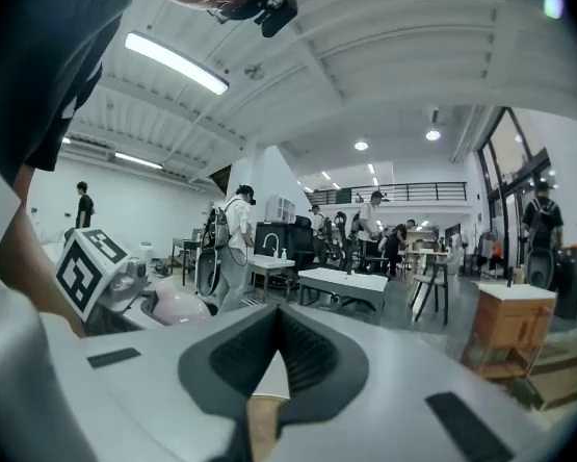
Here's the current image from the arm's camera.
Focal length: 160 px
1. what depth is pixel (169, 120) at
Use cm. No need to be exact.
191
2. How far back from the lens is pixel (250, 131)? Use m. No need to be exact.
2.41
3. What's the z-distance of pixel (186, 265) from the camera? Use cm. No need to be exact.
301
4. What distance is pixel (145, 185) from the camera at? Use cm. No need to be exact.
343
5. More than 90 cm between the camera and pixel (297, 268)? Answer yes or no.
Yes.
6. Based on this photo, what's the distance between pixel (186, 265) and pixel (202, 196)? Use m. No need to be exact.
2.80
